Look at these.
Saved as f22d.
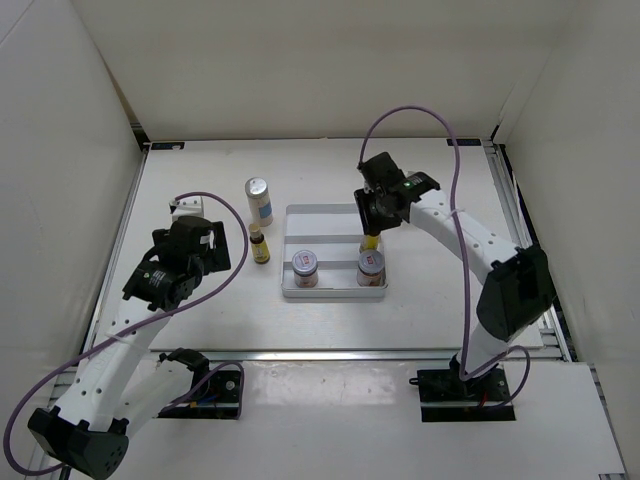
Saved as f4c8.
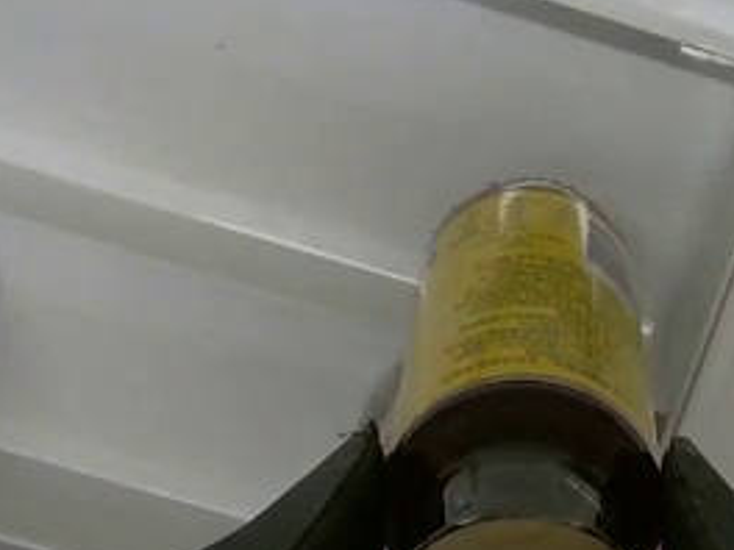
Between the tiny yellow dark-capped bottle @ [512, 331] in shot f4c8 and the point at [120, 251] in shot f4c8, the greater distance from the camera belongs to the point at [120, 251] in shot f4c8.
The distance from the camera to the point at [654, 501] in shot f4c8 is 12.7 centimeters.
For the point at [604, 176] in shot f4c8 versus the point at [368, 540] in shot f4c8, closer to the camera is the point at [368, 540] in shot f4c8.
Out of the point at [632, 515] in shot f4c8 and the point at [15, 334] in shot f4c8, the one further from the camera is the point at [15, 334] in shot f4c8.
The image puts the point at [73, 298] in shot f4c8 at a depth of 30.0 centimeters.
